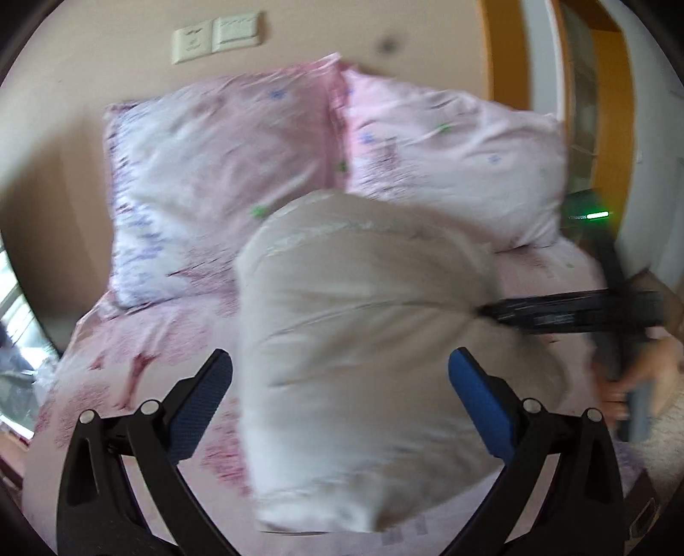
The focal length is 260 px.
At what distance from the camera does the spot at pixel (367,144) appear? Maybe 0.385m.
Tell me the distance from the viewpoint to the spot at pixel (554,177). It's 0.375m away.
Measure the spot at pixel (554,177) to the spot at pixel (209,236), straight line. About 0.647m.
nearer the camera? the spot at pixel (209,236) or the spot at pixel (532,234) Looks like the spot at pixel (209,236).
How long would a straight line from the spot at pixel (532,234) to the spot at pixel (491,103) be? It's about 0.277m.
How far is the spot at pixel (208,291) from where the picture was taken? Maybe 0.369m.
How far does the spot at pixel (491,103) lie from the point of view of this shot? It's roughly 0.323m from the lens.
